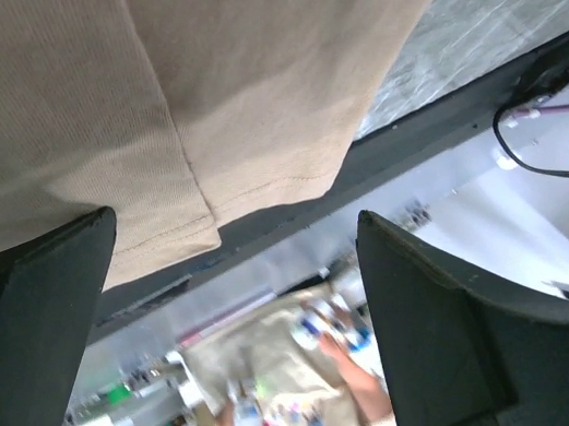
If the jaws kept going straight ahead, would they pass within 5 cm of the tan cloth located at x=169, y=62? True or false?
false

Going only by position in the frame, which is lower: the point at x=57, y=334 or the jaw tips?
the point at x=57, y=334

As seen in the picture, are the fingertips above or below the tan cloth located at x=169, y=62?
below

